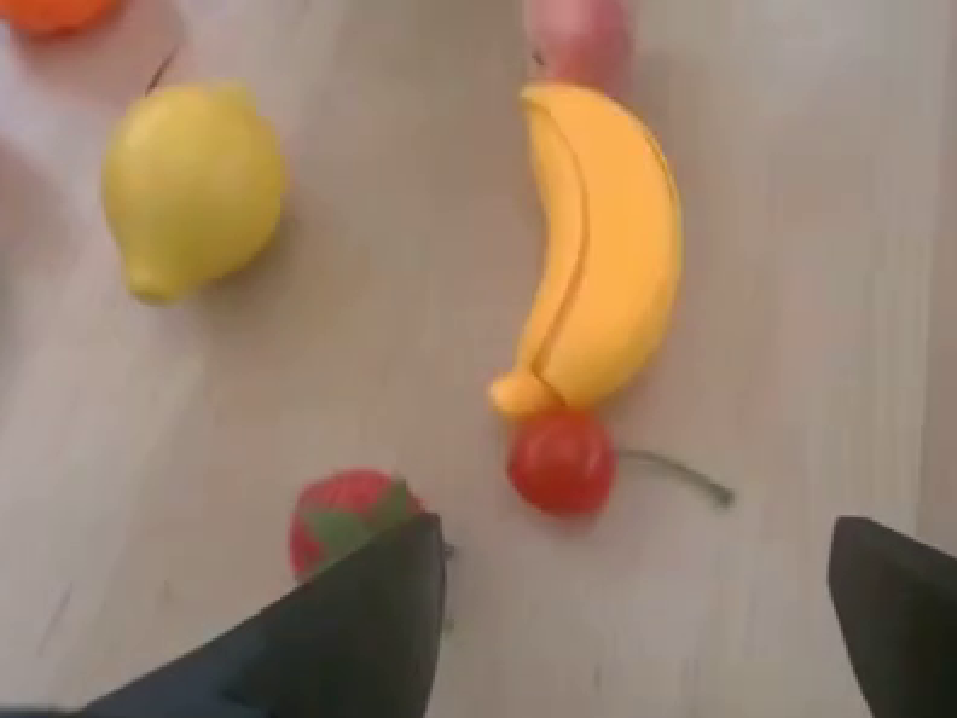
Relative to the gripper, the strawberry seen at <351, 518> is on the left.
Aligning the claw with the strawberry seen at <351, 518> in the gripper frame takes 2.1 inches to the left and 0.8 inches down.
